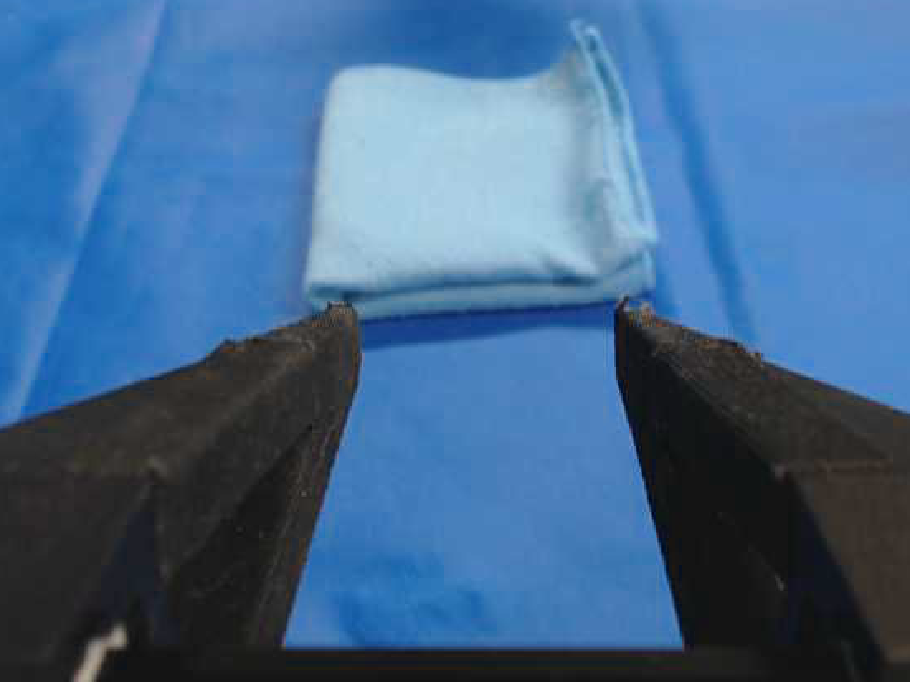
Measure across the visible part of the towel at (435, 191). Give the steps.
Physical span ≈ 14.5 cm
Edges: (314, 216), (637, 151)
Apparent span = √((637 − 314)² + (216 − 151)²) = 329 px
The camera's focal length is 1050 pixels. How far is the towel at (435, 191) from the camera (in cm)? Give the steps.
Distance = focal length × physical span / apparent span = 1050 × 14.5 / 329 = 46.3 cm
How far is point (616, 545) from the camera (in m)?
0.347
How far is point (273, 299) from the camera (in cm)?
43.3
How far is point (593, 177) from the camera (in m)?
0.450
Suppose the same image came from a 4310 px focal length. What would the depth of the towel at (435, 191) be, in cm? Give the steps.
Distance = focal length × physical span / apparent span = 4310 × 14.5 / 329 = 190.0 cm
